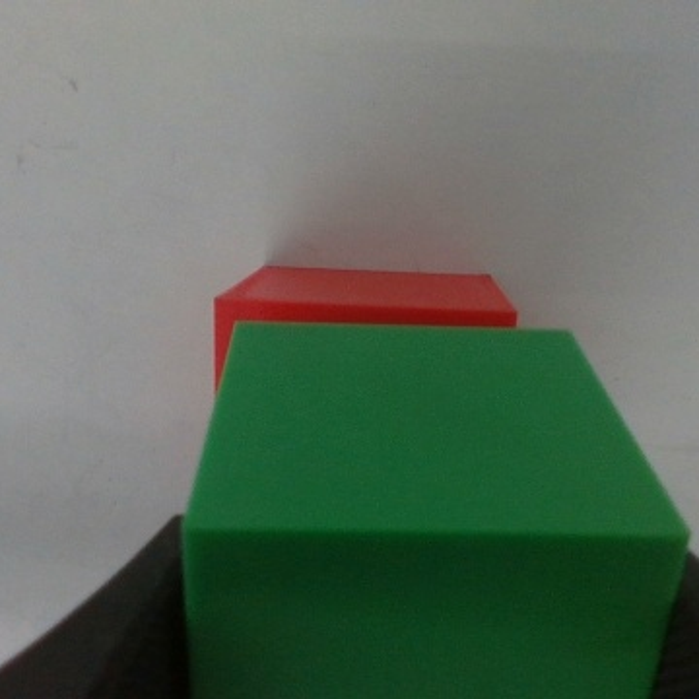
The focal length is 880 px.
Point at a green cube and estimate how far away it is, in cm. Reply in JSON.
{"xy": [437, 534], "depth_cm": 9.0}
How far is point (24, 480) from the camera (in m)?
0.21
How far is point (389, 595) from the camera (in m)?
0.09
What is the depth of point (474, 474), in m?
0.10
